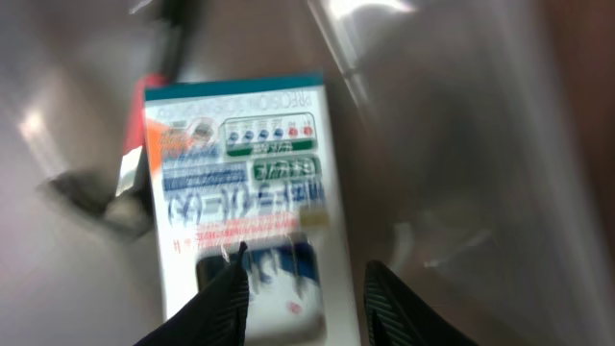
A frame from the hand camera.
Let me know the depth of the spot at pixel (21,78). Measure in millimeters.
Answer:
151
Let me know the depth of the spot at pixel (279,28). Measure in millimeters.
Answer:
170
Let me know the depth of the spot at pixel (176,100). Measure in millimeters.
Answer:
139
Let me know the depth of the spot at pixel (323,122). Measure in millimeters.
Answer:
151
